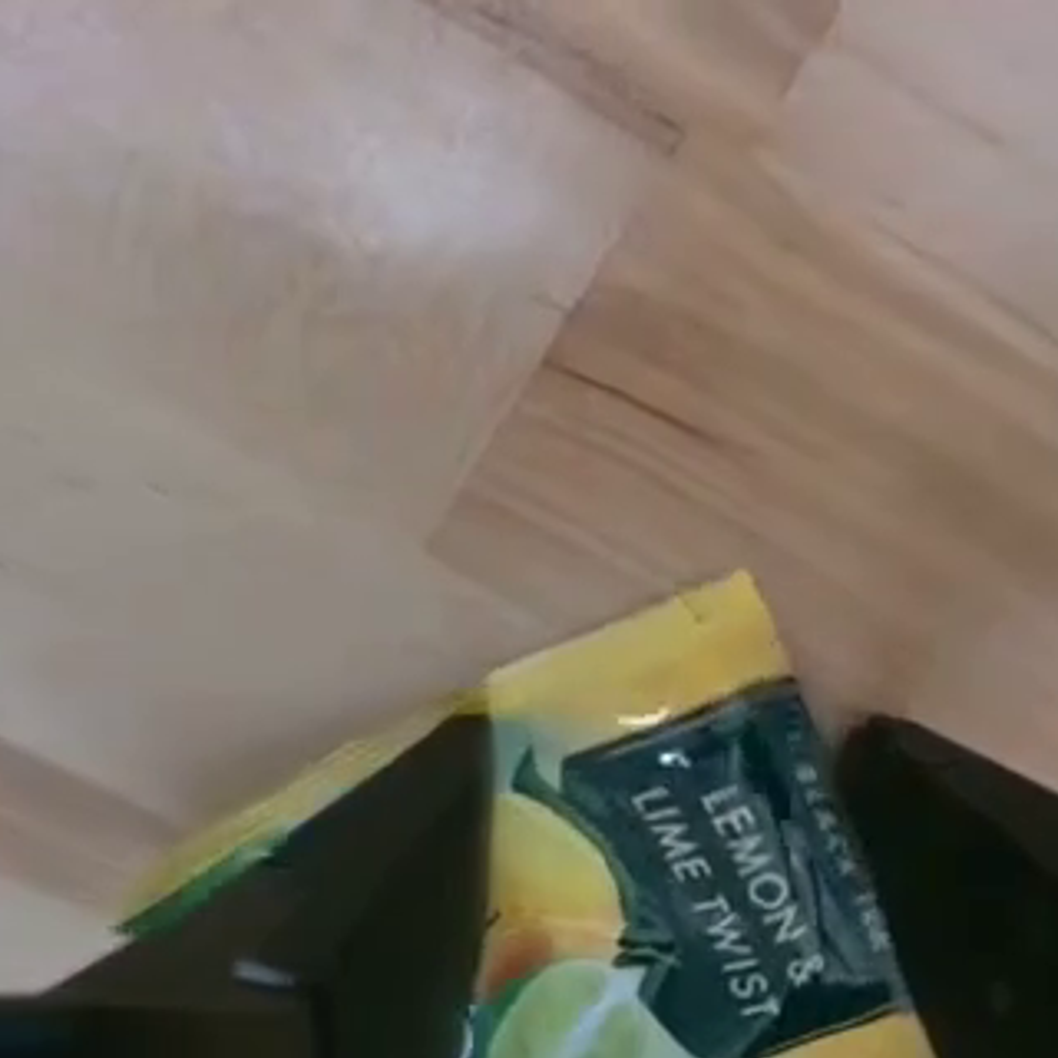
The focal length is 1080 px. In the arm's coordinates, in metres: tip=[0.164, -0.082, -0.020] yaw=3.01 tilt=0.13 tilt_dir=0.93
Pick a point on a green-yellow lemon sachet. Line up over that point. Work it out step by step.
Green-yellow lemon sachet: pixel (686, 960)
Spot straight below the gripper: (706, 777)
Offset right in the picture ≈ -0.001 m
Offset up in the picture ≈ -0.020 m
Picture right, in the arm's axes = (cos(yaw), sin(yaw)) = (cos(3.01), sin(3.01)) = (-0.991, 0.131)
Picture up, in the arm's axes = (-sin(yaw), cos(yaw)) = (-0.131, -0.991)
Move = offset right * picture right + offset up * picture up = -0.001 * (-0.991, 0.131) + (-0.020) * (-0.131, -0.991) = (0.004, 0.020) m
New position = tip + move = (0.164, -0.082) + (0.004, 0.020) = (0.168, -0.062) m
Length of the move = sqrt(0.004^2 + 0.020^2) = 0.02040 m
Lined up already (within 0.02 m)? 0.02040 >= 0.02, so no
